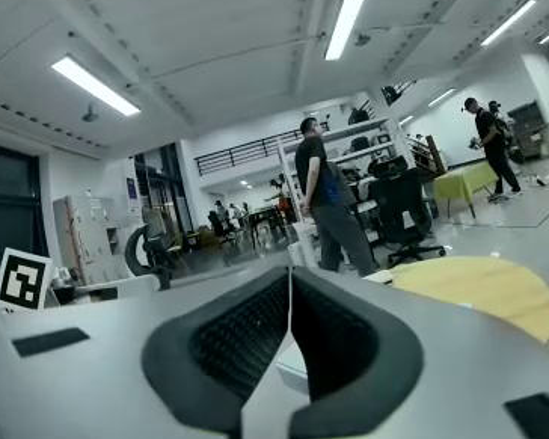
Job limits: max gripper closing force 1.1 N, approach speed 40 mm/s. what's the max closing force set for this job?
1.1 N
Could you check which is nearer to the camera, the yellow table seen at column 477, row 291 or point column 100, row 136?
the yellow table seen at column 477, row 291
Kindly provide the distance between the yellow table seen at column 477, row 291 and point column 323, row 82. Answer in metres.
around 3.98 meters
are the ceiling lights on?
Yes, they're lit.
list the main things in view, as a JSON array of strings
["gripper fingers", "black and white square marker", "people", "office chairs", "tables", "shelving rack", "cabinets", "ceiling lights", "balcony railing"]
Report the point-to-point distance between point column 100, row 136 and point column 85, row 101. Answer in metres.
around 1.22 meters
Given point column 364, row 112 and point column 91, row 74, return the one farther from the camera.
point column 364, row 112
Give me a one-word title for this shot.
Workshop
